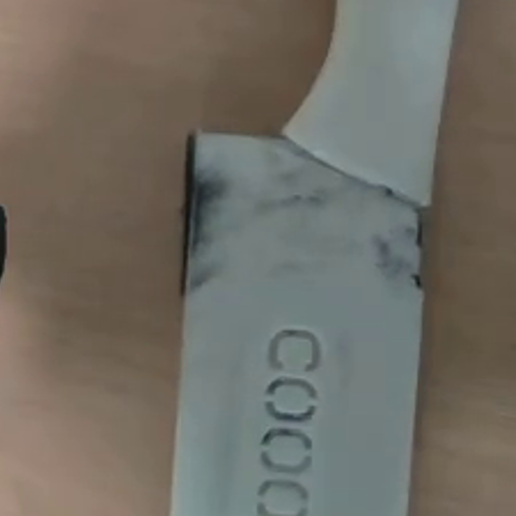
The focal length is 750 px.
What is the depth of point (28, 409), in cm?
16.1
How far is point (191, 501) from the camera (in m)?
0.15
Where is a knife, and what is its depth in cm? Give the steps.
Location: (308, 198)
Edge pixels: (187, 213), (421, 242)
Size in the image = √((421 - 187)² + (242 - 213)²) = 236 px
Physical size ≈ 4.7 cm
Depth = focal length · physical size / size in the image = 750 · 4.7 / 236 = 14.9 cm
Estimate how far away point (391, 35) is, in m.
0.15
